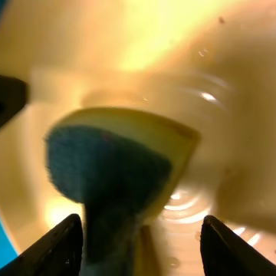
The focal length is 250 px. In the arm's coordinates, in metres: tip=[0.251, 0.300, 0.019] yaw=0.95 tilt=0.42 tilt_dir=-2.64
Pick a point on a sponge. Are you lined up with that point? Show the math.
Sponge: at (116, 160)
Going straight down, the gripper lands at: (139, 228)
Gap right in the picture ≈ -0.012 m
Gap up in the picture ≈ 0.025 m
Picture right, in the arm's axes = (cos(yaw), sin(yaw)) = (cos(0.95), sin(0.95)) = (0.582, 0.813)
Picture up, in the arm's axes = (-sin(yaw), cos(yaw)) = (-0.813, 0.582)
Move = gap right × picture right + gap up × picture up = -0.012 × (0.582, 0.813) + 0.025 × (-0.813, 0.582) = (-0.027, 0.005) m
New position = tip + move = (0.251, 0.300) + (-0.027, 0.005) = (0.224, 0.305) m
Length of the move = √((-0.027)² + 0.005²) = 0.027 m
Lined up (within 0.02 m)? 0.027 ≥ 0.02, so no
